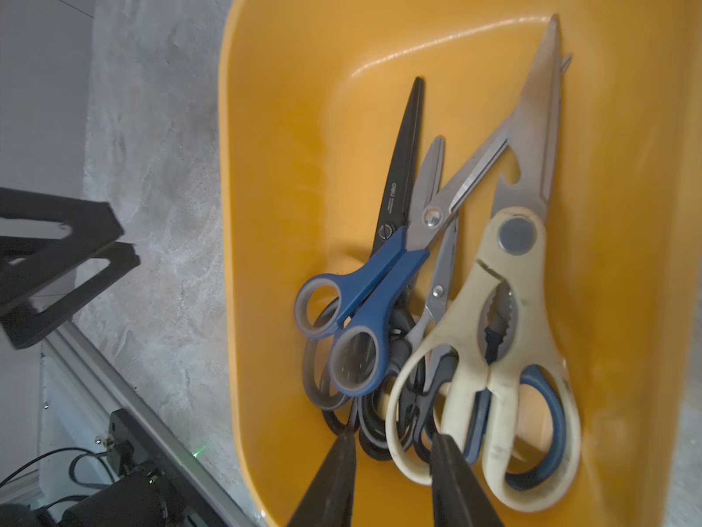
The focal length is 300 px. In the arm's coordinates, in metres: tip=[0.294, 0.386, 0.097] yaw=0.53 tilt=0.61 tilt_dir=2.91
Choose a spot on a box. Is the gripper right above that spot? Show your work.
Box: at (280, 137)
Where the gripper would land: (440, 389)
Gap right in the picture ~ -0.084 m
Gap up in the picture ~ 0.113 m
Picture right, in the arm's axes = (cos(yaw), sin(yaw)) = (cos(0.53), sin(0.53)) = (0.863, 0.506)
Picture up, in the arm's axes = (-sin(yaw), cos(yaw)) = (-0.506, 0.863)
Move = gap right * picture right + gap up * picture up = -0.084 * (0.863, 0.506) + 0.113 * (-0.506, 0.863) = (-0.130, 0.055) m
Target = tip + move = (0.294, 0.386) + (-0.130, 0.055) = (0.164, 0.441) m
Length of the move = sqrt((-0.130)**2 + 0.055**2) = 0.141 m
Lined up (within 0.02 m)? 0.141 >= 0.02, so no
